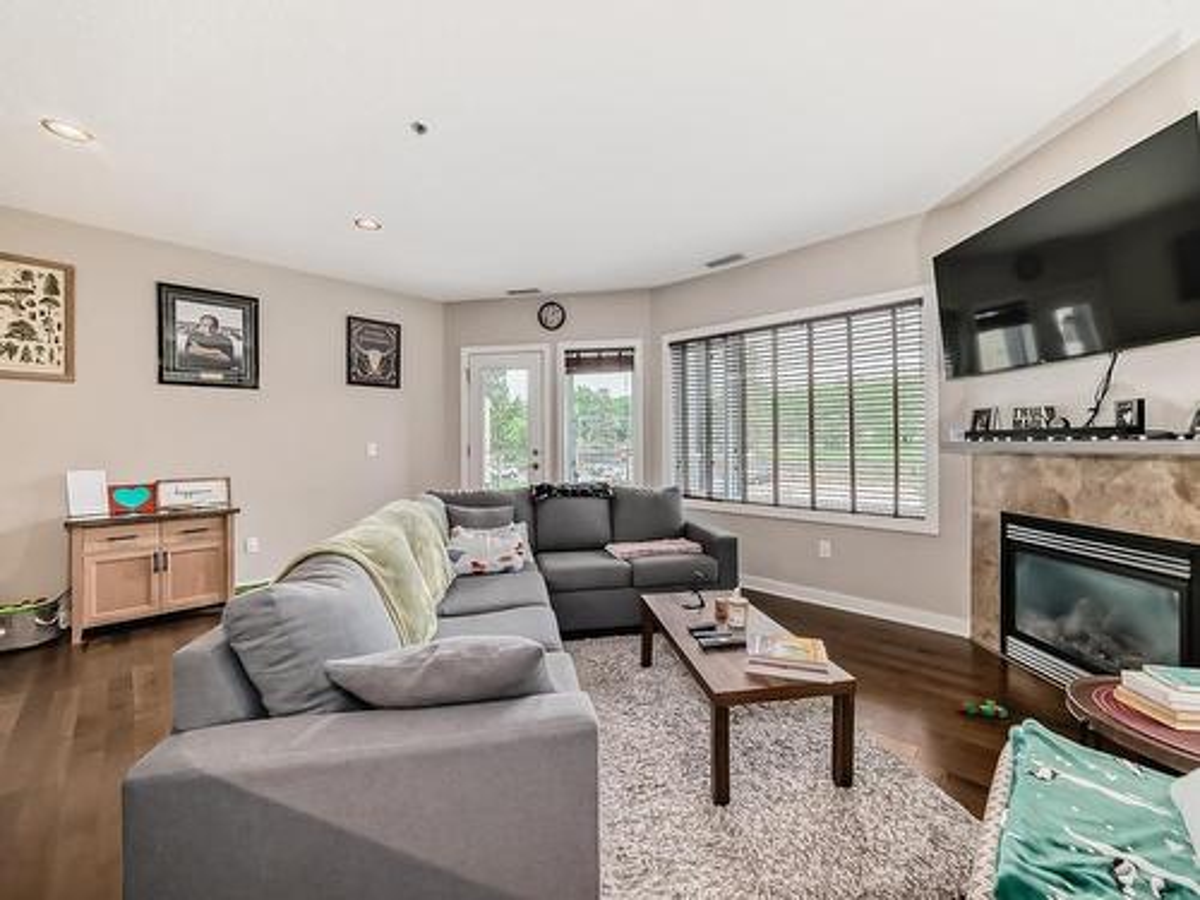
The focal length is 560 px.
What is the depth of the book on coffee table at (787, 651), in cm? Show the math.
Edge pixels: (747, 653), (830, 662)
Physical span across the view ≈ 27.4 cm
Span in the image = √((830 - 747)² + (662 - 653)²) = 83 px
Depth = focal length × physical span / span in the image = 560 × 27.4 / 83 = 184.9 cm
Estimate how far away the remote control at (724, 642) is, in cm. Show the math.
Edge pixels: (697, 643), (746, 641)
Physical span across the view ≈ 18.0 cm
Span in the image = √((746 - 697)² + (643 - 641)²) = 49 px
Depth = focal length × physical span / span in the image = 560 × 18.0 / 49 = 205.7 cm
